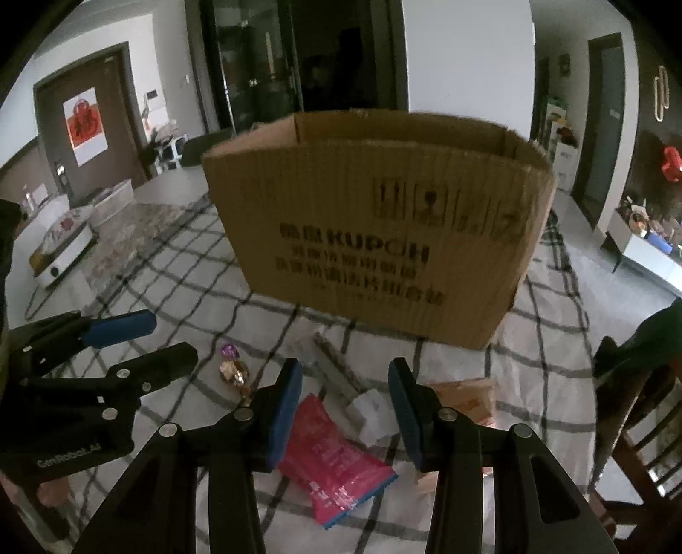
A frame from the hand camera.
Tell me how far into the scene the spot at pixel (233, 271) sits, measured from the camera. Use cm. about 29.4 cm
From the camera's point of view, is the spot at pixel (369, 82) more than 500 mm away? yes
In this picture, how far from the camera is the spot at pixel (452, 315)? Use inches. about 6.8 in
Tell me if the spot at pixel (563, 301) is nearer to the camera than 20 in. yes
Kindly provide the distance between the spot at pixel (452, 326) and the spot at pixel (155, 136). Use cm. about 252.2 cm
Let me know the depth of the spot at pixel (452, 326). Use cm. about 18.1 cm
